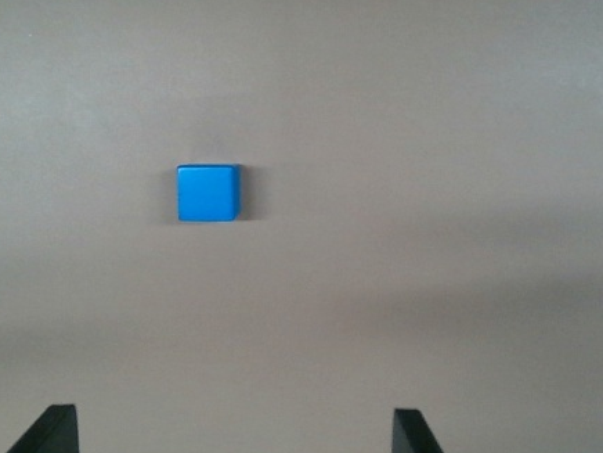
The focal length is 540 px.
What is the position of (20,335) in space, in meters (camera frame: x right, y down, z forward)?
(-0.291, 0.113, 0.536)

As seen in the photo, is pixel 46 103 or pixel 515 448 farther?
pixel 515 448

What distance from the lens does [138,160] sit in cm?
50.9

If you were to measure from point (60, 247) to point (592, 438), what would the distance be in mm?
565

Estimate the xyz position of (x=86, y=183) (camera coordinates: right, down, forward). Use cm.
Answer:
(-21.0, -4.2, 51.3)

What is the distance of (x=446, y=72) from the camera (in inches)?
19.46

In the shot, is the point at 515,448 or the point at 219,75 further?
the point at 515,448

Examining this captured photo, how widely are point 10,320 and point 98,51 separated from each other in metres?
0.286

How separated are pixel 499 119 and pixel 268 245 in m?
0.245

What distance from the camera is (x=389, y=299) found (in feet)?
1.725

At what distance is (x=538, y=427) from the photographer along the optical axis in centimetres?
54.3

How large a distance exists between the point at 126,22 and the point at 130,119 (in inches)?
3.51

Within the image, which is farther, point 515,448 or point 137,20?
point 515,448

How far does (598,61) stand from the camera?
0.492 m

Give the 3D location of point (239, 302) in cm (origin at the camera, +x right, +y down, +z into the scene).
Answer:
(-6.1, 7.5, 52.8)

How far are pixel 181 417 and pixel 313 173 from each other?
0.932 feet

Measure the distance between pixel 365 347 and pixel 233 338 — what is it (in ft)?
0.434

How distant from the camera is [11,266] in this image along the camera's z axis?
1.725 ft

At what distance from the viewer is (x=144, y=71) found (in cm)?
49.7

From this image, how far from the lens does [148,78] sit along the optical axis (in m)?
0.497

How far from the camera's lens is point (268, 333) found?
20.96 inches
